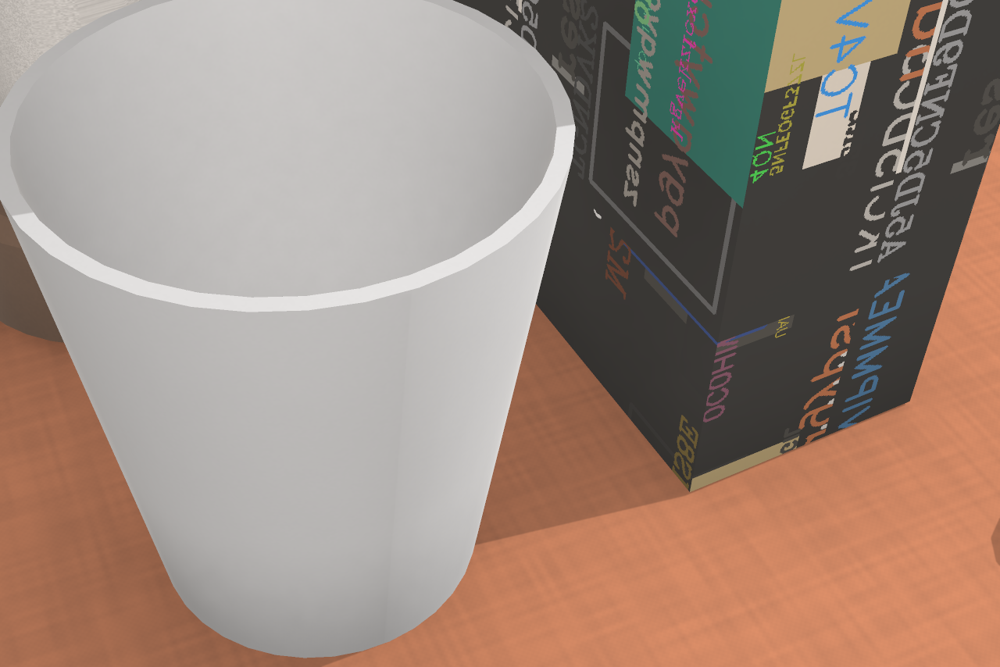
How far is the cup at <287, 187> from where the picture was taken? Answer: 285 millimetres
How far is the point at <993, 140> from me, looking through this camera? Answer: 281 millimetres
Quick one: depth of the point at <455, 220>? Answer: 277 millimetres
